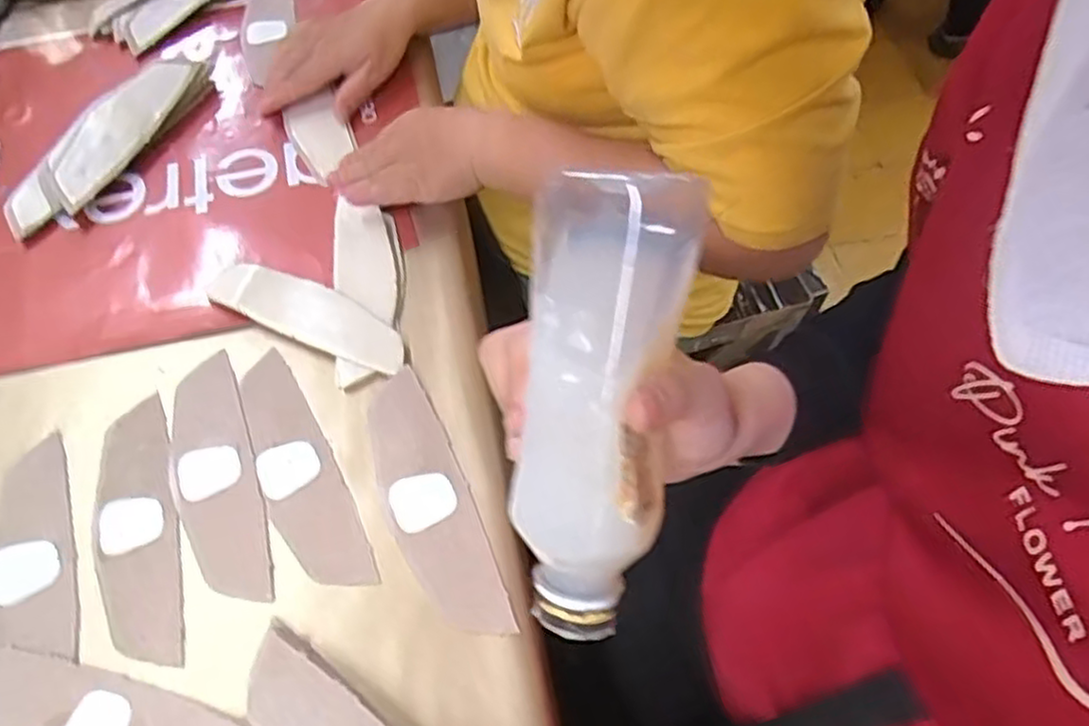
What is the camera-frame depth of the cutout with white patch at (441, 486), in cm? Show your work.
Edge pixels: (387, 380), (484, 635)
Real size parallel to the image plane ≈ 17.0 cm
Size in the image = sqrt((484 - 387)^2 + (635 - 380)^2) = 273 px
Focal length ≈ 730 px
Distance from the camera = focal length * real size / size in the image = 730 * 17.0 / 273 = 45.5 cm
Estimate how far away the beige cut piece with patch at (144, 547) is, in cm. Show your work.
Edge pixels: (144, 399), (159, 665)
Real size parallel to the image plane ≈ 16.7 cm
Size in the image = sqrt((159 - 144)^2 + (665 - 399)^2) = 266 px
Distance from the camera = focal length * real size / size in the image = 730 * 16.7 / 266 = 45.8 cm
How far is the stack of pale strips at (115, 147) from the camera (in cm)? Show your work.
Edge pixels: (12, 236), (200, 61)
Real size parallel to the image plane ≈ 21.8 cm
Size in the image = sqrt((200 - 12)^2 + (236 - 61)^2) = 257 px
Distance from the camera = focal length * real size / size in the image = 730 * 21.8 / 257 = 61.9 cm
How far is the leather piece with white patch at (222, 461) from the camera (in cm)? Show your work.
Edge pixels: (206, 360), (260, 603)
Real size parallel to the image plane ≈ 16.1 cm
Size in the image = sqrt((260 - 206)^2 + (603 - 360)^2) = 249 px
Distance from the camera = focal length * real size / size in the image = 730 * 16.1 / 249 = 47.2 cm
